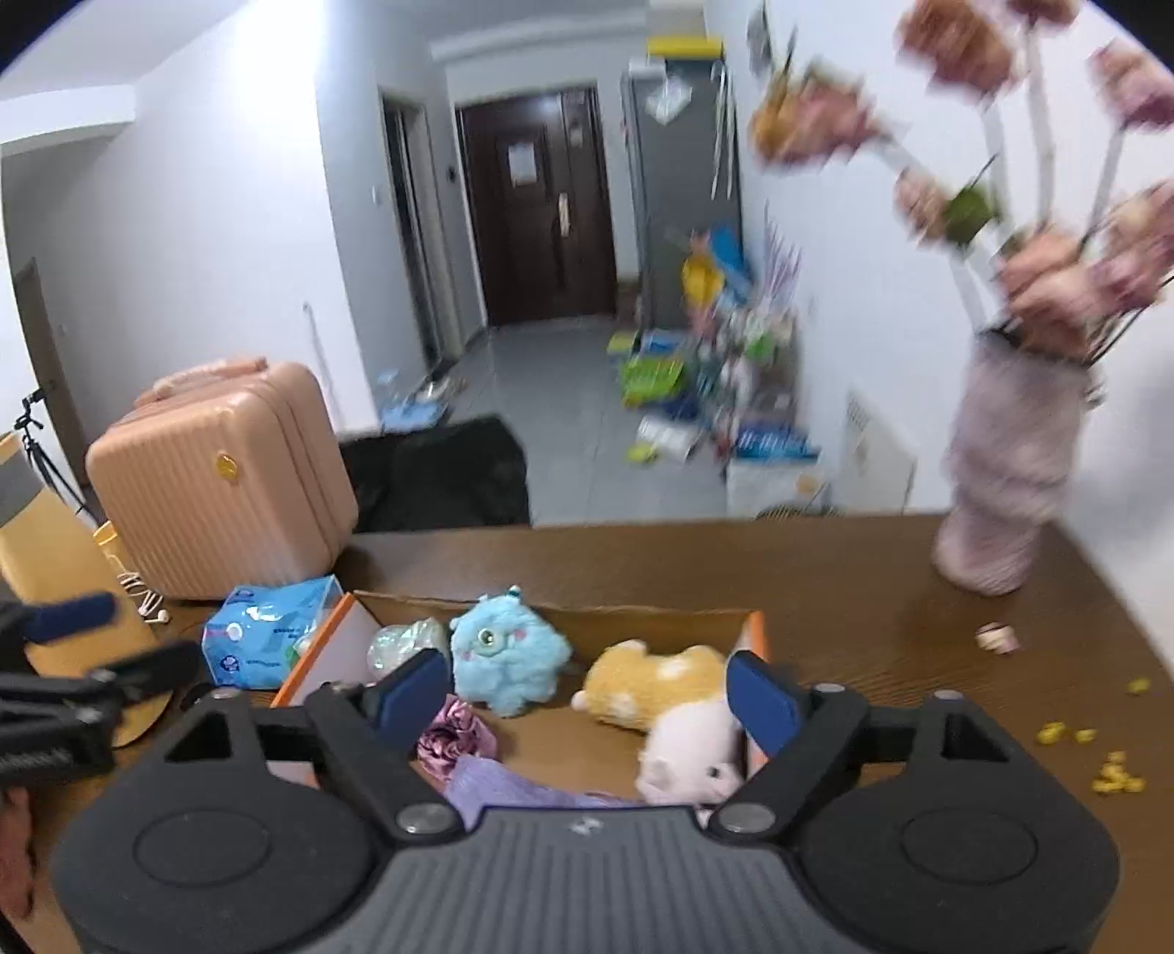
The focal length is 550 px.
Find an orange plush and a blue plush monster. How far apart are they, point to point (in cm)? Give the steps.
Orange plush: at (654, 687), depth: about 34.6 cm
Blue plush monster: at (507, 654), depth: about 38.0 cm
Gap in the image plane: about 10.1 cm
Depth gap = 38.0 - 34.6 = 3.4 cm
Total distance = sqrt(gap in the image plane^2 + depth gap^2) = sqrt(10.1^2 + 3.4^2) = 10.7 cm
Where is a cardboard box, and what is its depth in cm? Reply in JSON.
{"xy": [661, 624], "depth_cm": 38.3}
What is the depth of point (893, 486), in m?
1.08
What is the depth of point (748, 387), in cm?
190.4
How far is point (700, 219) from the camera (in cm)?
243.1
